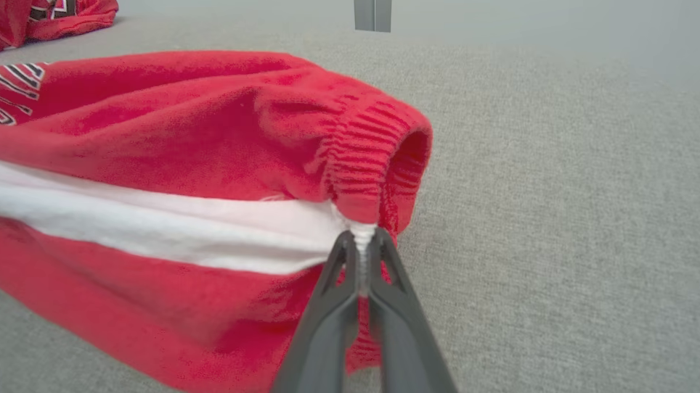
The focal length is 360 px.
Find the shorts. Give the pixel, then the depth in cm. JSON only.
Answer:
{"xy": [140, 119], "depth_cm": 14.2}

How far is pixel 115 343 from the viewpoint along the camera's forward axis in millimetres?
152

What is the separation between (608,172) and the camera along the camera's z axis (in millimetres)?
208

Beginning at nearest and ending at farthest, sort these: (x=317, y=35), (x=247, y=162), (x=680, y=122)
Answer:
1. (x=247, y=162)
2. (x=680, y=122)
3. (x=317, y=35)

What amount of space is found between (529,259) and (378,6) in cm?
63.1

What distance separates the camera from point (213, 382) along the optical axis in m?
0.137

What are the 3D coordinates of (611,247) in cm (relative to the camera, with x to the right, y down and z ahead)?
(12.8, 2.5, 17.2)

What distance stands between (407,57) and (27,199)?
29.0 centimetres

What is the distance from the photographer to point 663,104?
0.261 m

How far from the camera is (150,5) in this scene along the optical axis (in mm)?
832

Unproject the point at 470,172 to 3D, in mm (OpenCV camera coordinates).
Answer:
(71, -14, 212)

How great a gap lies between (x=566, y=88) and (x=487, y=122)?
90 millimetres

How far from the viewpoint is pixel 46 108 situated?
0.175 meters

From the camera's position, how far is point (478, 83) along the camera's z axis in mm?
286

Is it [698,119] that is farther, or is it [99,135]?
[698,119]

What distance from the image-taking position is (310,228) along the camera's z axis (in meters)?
0.124

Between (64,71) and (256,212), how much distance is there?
12.6cm
